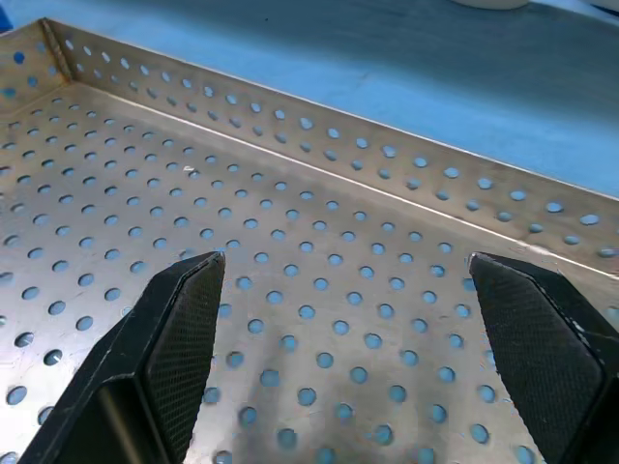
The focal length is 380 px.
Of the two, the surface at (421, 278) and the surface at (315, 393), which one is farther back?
the surface at (421, 278)
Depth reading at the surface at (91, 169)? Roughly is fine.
8 inches
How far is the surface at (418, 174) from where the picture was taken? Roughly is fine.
7 inches
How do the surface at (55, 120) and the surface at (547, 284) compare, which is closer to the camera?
the surface at (547, 284)
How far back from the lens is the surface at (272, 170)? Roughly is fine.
8 inches
